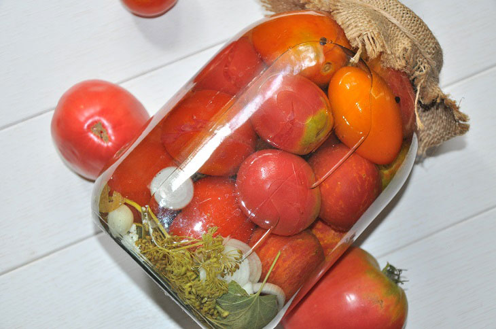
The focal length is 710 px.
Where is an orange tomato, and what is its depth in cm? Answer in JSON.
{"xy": [302, 43], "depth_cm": 43.0}
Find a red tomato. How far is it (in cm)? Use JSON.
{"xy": [95, 124], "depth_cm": 50.0}
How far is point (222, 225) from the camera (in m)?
0.411
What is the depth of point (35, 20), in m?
0.539
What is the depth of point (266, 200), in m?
0.411
